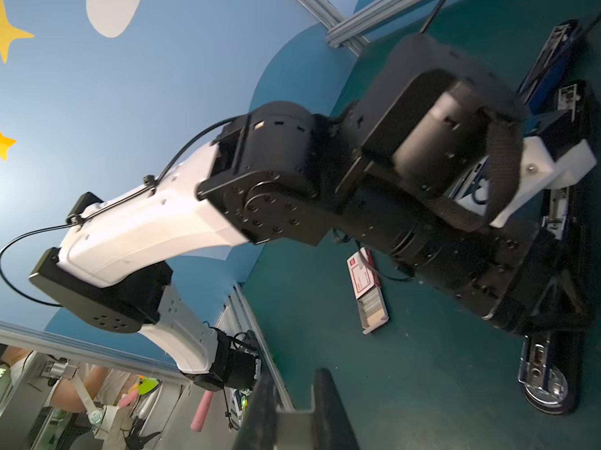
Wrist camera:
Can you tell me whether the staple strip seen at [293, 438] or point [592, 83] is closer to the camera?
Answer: Going with the staple strip seen at [293, 438].
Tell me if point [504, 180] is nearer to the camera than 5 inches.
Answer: no
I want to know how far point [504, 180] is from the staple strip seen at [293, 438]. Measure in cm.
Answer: It comes to 16.0 centimetres.
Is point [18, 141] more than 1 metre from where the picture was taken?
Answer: no
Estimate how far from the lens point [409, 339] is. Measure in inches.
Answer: About 14.7 inches from the camera.
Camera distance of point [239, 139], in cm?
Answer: 18.9 centimetres, roughly.
